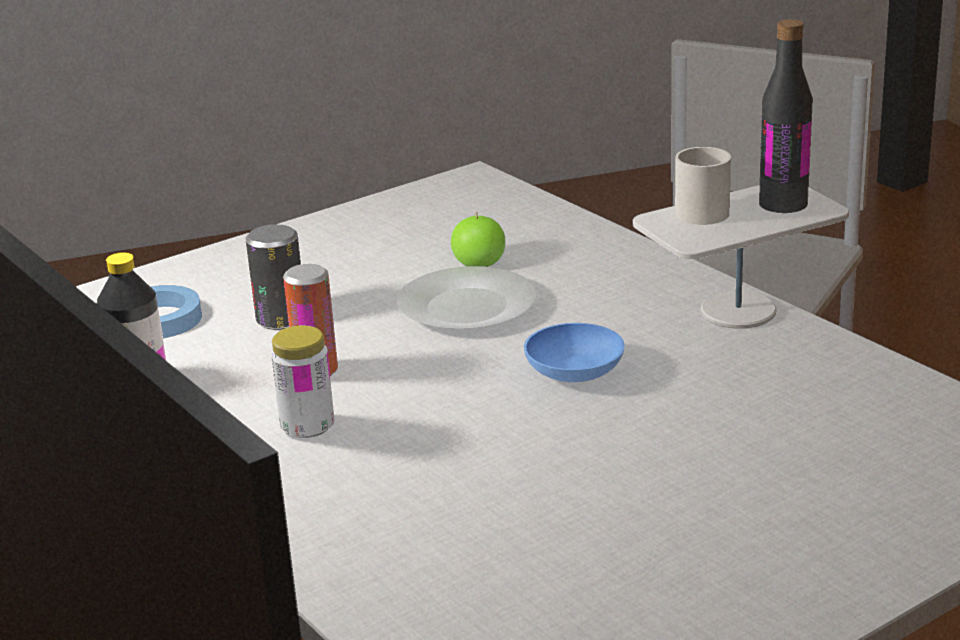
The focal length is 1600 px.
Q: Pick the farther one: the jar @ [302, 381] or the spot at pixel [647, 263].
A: the spot at pixel [647, 263]
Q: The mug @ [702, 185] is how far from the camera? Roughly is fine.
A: 6 feet
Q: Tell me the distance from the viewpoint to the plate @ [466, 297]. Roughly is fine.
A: 7 feet
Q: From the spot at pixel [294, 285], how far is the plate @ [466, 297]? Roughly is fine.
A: 1 foot
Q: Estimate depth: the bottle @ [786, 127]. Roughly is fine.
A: 6 feet
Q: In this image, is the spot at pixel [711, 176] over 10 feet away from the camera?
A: no
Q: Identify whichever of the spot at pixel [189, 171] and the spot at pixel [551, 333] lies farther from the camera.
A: the spot at pixel [189, 171]
